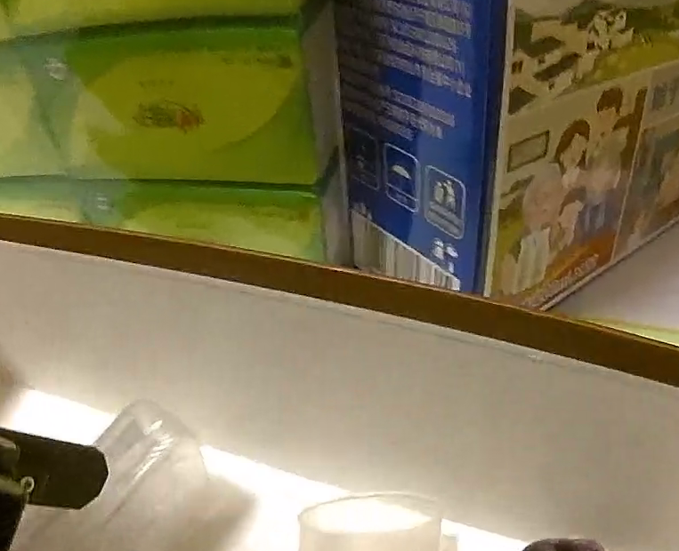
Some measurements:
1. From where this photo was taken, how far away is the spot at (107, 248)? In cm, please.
21.9cm
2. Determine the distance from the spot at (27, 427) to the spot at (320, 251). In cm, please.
16.7cm
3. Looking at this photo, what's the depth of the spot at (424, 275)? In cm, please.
30.6cm
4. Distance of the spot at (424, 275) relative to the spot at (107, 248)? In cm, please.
14.7cm
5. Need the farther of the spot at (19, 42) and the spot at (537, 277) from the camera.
the spot at (537, 277)
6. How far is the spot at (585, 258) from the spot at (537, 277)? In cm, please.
4.3cm
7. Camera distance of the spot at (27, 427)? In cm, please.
29.7cm
